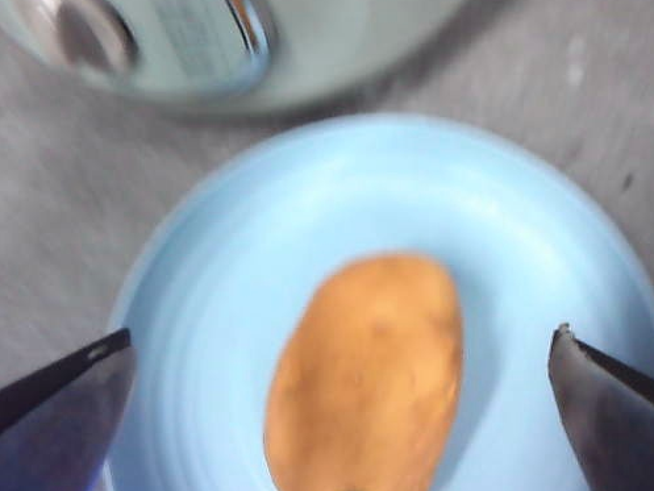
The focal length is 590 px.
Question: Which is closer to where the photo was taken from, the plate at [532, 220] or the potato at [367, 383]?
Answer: potato

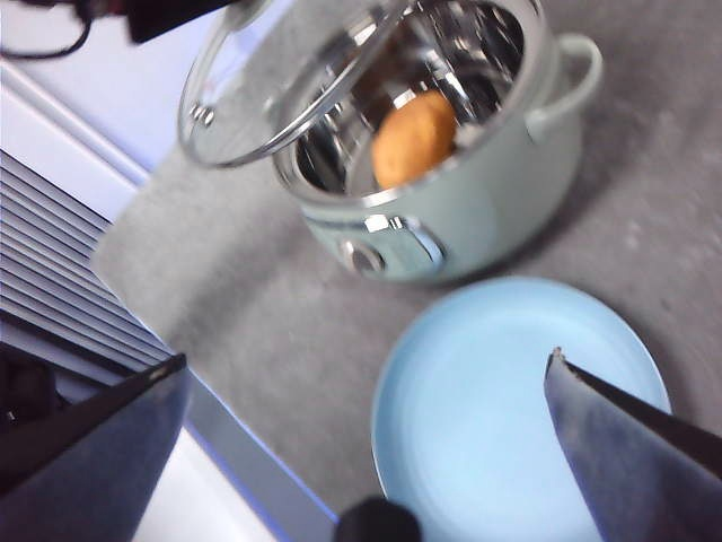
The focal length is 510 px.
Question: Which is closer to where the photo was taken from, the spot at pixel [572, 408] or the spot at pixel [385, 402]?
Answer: spot at pixel [572, 408]

